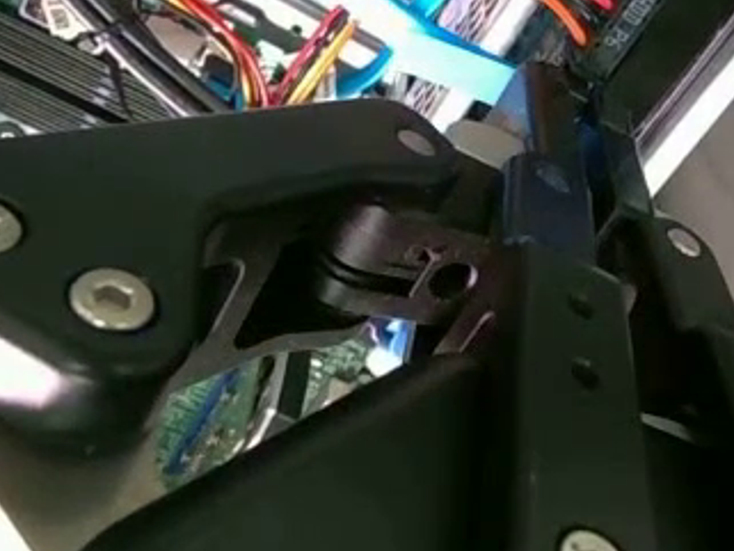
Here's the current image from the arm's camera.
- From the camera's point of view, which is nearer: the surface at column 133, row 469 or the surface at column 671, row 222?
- Between the surface at column 671, row 222 and the surface at column 133, row 469, the nearer to the camera turns out to be the surface at column 133, row 469.
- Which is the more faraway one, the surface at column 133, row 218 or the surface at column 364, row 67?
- Given the surface at column 133, row 218 and the surface at column 364, row 67, the farther one from the lens is the surface at column 364, row 67.
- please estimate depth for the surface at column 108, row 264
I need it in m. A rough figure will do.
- The range from the camera to the surface at column 108, row 264 is 0.08 m.
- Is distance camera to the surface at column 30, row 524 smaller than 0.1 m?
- Yep
